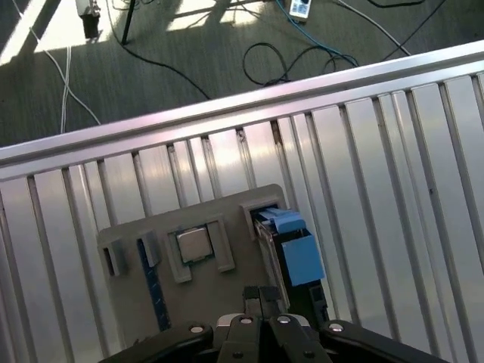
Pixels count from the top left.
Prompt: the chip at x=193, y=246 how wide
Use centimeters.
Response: 3.2 cm or so.

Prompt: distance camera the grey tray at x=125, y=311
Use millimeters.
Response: Close to 325 mm.

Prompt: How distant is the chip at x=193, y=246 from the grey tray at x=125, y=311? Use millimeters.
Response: Around 107 mm, point to point.

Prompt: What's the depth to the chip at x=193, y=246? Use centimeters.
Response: The chip at x=193, y=246 sits about 31.5 cm away.

